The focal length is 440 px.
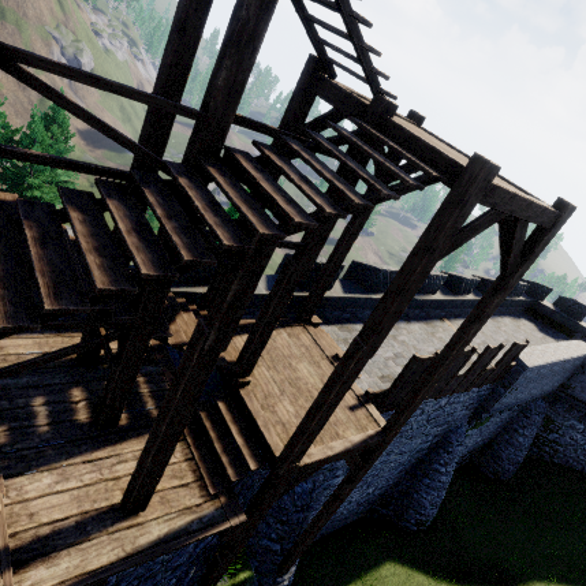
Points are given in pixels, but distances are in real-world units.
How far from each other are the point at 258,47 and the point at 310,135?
129 centimetres

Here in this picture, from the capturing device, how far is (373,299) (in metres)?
14.7

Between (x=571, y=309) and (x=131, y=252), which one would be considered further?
(x=571, y=309)

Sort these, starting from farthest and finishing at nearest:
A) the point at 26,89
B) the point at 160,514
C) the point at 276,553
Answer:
1. the point at 26,89
2. the point at 276,553
3. the point at 160,514

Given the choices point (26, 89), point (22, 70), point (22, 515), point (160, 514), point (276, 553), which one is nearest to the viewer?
point (22, 70)

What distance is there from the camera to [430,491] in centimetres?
1779

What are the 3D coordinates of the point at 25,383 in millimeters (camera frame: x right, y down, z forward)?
(-4552, 1545, 8044)

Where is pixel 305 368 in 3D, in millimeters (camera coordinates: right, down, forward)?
(346, 1795, 10532)

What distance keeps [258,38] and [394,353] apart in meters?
11.3

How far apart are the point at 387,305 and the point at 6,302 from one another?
4.28 metres

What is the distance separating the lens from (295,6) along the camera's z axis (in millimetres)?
6375

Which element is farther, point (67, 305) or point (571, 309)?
point (571, 309)

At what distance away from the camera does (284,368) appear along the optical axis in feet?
33.5

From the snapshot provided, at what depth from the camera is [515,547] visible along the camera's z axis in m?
19.2

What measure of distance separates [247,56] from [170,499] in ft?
21.7

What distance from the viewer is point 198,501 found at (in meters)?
7.50

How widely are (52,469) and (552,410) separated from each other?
24530 millimetres

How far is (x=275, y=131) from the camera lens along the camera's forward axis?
5.84 metres

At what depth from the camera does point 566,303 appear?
80.3ft

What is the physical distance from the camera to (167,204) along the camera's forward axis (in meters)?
4.90

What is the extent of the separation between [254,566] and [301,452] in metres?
6.96

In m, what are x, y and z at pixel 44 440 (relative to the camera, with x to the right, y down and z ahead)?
(-3.87, 2.32, 7.35)
